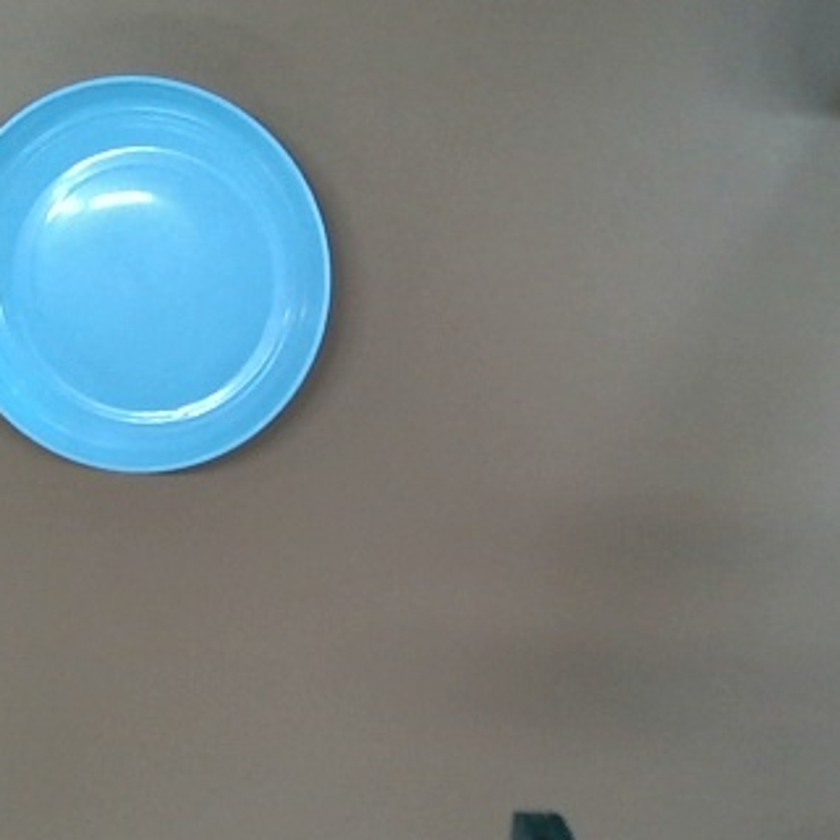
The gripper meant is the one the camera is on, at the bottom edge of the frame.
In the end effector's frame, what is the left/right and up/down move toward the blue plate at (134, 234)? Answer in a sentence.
The alignment correction needed for the blue plate at (134, 234) in the gripper frame is 7cm left and 14cm up.
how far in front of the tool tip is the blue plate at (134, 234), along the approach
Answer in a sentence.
The forward offset of the blue plate at (134, 234) from the gripper's fingertips along the approach axis is 39cm.
